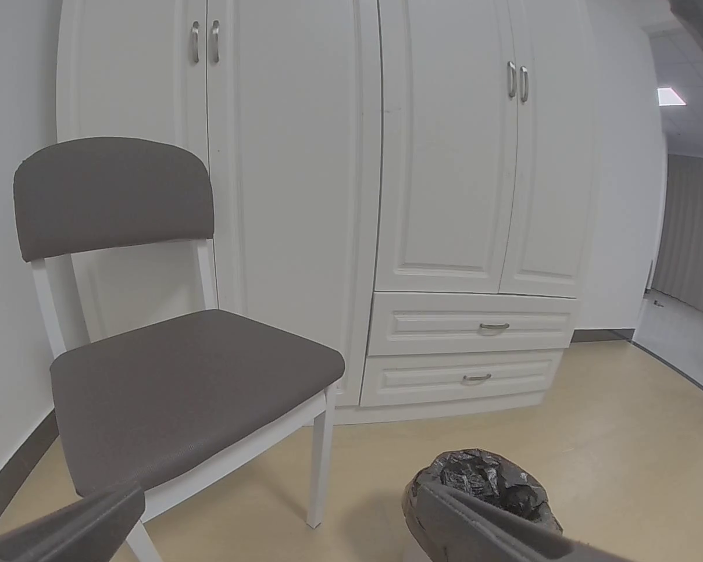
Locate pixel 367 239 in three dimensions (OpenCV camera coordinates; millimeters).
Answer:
(41, -102, 765)

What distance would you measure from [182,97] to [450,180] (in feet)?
2.187

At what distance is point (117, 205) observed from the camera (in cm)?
43.0

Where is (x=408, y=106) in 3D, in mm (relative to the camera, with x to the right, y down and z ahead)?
(151, -424, 712)

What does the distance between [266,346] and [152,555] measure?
0.337 metres

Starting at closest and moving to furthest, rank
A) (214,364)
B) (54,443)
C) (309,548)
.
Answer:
(214,364) < (309,548) < (54,443)

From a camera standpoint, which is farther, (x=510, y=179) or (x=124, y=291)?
(x=510, y=179)

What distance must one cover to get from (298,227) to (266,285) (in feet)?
0.532

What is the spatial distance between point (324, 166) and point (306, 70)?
23.2 cm

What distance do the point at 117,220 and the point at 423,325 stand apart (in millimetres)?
776

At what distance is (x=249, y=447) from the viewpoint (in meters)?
0.305

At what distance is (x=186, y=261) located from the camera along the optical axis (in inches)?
25.96

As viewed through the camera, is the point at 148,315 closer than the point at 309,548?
No

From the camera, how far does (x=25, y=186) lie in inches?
11.69

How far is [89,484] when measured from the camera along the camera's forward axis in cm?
14.8

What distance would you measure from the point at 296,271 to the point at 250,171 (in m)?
0.262

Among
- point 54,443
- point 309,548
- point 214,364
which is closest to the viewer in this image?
point 214,364

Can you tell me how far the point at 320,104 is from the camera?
2.177 ft

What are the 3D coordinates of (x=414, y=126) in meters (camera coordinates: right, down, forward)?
(0.164, -0.377, 0.728)

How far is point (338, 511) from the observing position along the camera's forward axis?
0.582 metres

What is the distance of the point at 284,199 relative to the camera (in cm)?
69.3

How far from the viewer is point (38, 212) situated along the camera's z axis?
0.315 meters

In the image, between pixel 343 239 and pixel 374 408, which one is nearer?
pixel 343 239
